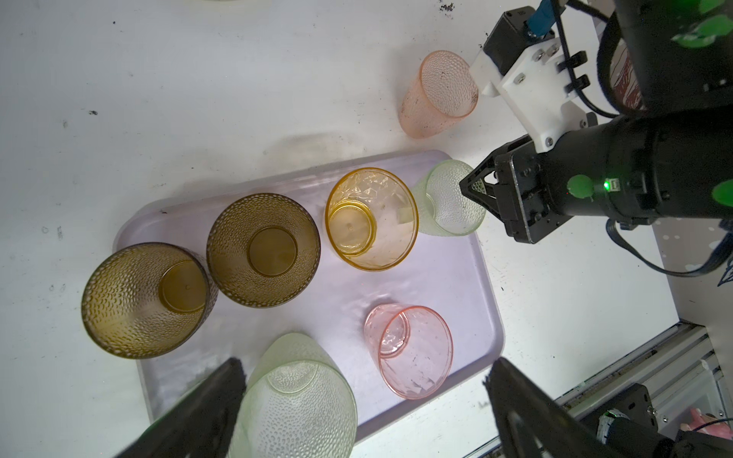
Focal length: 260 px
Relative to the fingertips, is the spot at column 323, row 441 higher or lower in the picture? In the picture, the spot at column 323, row 441 appears lower than the fingertips.
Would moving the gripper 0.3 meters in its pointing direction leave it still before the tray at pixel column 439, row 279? No
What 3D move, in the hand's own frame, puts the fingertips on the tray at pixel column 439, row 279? You'd move 9.6 centimeters to the right, 12.2 centimeters down and 20.4 centimeters forward.
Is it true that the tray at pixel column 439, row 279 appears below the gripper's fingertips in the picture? No.
